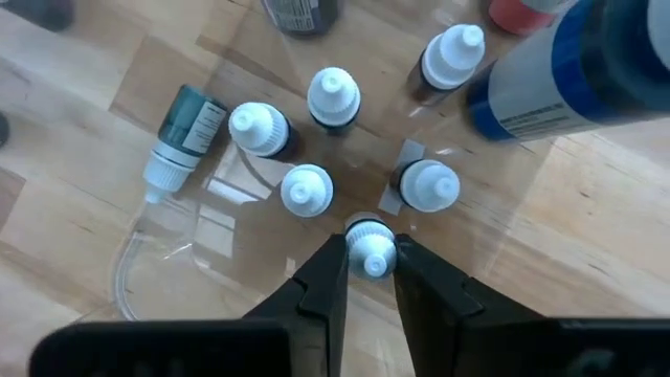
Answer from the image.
**Question:** What size is the small bottle at x=196, y=114 along its longest edge, in mm? Number only.
**Answer:** 48

**Question:** distance from camera to the small bottle at x=196, y=114, in mm? Number only.
**Answer:** 129

**Question:** What's the depth of the white cap at x=333, y=93 in this frame, in mm? Number only.
**Answer:** 104

